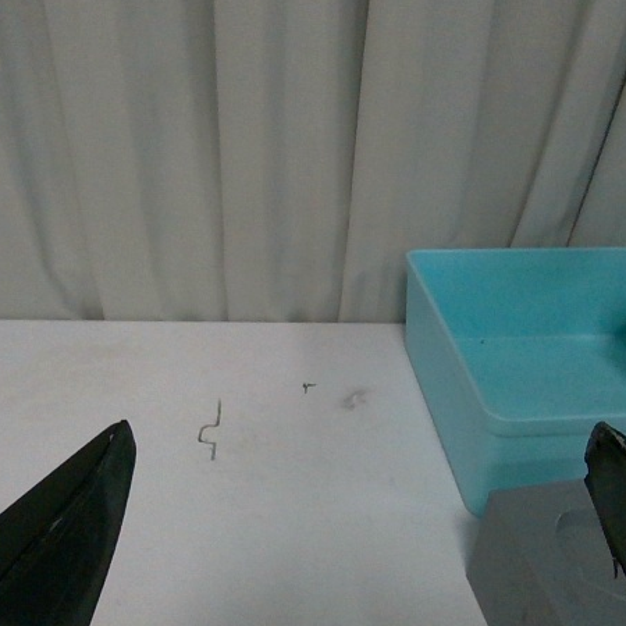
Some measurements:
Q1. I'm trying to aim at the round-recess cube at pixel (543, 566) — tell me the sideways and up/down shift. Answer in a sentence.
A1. The offset is 11.2 cm to the right and 17.5 cm down.

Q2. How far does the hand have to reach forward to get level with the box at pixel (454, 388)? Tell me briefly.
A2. 24.4 cm forward.

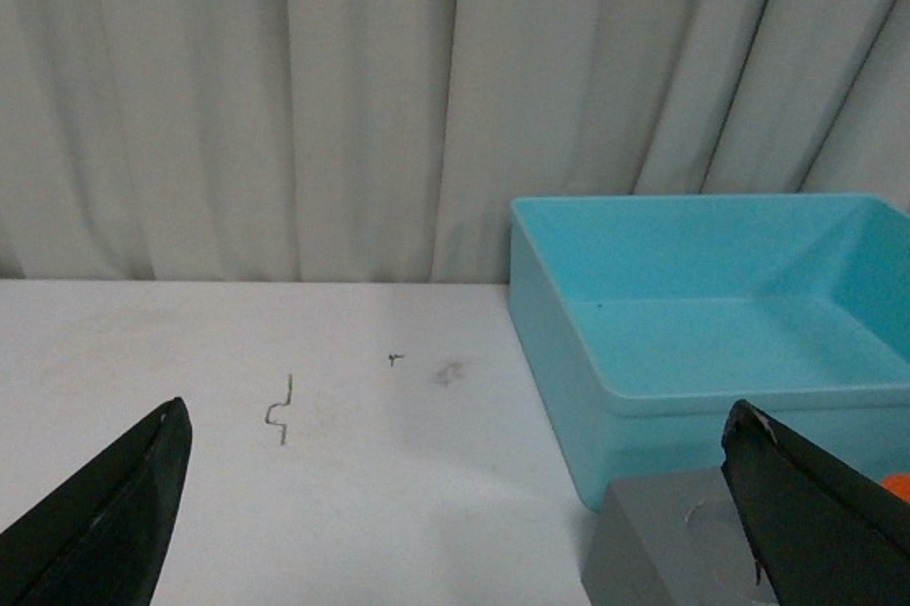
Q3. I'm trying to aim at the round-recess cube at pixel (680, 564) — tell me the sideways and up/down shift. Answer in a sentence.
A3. The offset is 11.7 cm to the right and 17.6 cm down.

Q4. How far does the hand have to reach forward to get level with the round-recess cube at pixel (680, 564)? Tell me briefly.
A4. 9.8 cm forward.

